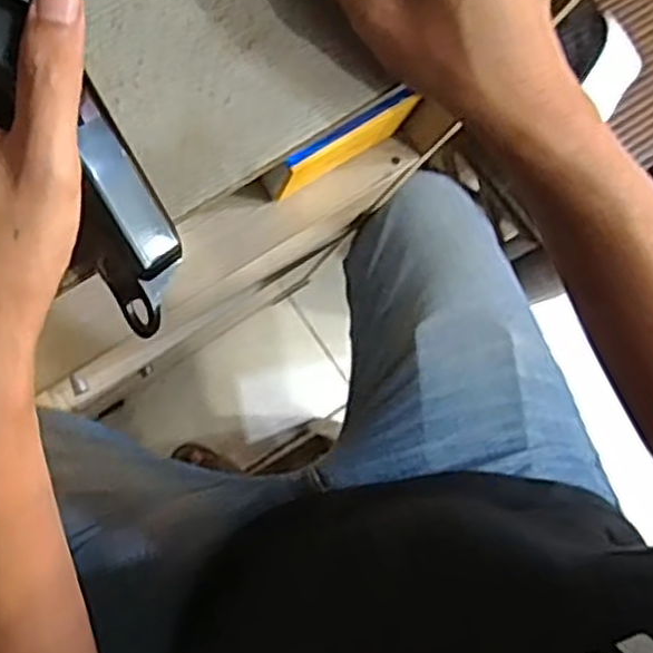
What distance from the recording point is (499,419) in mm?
673

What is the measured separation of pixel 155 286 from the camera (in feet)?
1.016

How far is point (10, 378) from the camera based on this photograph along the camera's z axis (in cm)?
28.1

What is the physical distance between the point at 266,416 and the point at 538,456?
63.5cm

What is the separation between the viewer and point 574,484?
2.169 ft

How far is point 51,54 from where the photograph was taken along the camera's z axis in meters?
0.254

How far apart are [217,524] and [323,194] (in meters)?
0.278

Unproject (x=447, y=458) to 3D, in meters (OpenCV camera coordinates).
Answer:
(0.086, 0.100, 0.652)

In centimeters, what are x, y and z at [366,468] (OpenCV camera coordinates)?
(2.4, 11.0, 64.8)

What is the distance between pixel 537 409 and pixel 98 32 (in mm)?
486

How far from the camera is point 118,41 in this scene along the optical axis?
346mm

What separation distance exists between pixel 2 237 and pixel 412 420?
460mm

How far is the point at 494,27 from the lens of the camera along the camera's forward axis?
330 mm

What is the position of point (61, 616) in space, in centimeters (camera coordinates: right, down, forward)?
(-12.1, 13.1, 34.6)

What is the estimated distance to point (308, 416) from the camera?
125.8 cm

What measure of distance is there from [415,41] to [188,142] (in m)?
0.105

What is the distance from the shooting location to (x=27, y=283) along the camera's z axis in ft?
0.890
